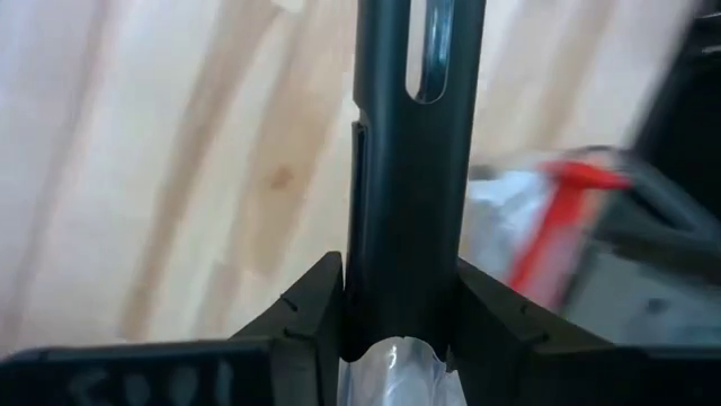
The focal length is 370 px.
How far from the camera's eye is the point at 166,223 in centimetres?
26.5

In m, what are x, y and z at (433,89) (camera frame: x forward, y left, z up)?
(0.077, -0.015, 0.025)

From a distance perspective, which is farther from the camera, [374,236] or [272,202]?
[272,202]

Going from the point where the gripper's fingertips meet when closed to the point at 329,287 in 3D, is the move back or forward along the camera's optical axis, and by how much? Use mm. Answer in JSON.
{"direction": "back", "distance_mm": 29}

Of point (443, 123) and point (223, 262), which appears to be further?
point (223, 262)

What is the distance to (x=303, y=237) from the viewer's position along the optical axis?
0.30 meters

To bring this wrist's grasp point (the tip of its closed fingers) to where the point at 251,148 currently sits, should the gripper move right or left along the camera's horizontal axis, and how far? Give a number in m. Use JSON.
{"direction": "left", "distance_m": 0.093}

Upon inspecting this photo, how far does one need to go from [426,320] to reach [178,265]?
24.3 centimetres

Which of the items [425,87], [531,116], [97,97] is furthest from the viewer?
[531,116]

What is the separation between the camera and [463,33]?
7.5 cm

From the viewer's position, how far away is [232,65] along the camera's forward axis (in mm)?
252

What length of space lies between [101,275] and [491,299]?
28.6 centimetres

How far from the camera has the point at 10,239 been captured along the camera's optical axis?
9.43 inches

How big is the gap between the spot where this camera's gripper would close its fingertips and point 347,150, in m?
0.19

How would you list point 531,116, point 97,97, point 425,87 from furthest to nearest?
point 531,116 > point 97,97 > point 425,87

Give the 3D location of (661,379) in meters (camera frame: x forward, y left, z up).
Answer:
(0.037, -0.031, -0.018)

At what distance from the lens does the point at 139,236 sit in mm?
261

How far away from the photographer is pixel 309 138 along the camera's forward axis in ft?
0.91

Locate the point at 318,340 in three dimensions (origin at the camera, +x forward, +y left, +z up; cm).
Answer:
(6.5, 0.8, -2.4)

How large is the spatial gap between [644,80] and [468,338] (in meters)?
0.40

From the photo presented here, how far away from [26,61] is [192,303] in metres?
0.19

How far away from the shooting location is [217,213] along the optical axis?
273mm

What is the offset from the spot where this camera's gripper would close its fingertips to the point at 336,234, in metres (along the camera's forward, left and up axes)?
(0.194, 0.033, -0.004)

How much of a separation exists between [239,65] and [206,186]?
0.292 feet

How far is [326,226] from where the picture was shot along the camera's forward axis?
299 millimetres

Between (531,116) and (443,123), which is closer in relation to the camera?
(443,123)

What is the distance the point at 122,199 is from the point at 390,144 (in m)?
0.25
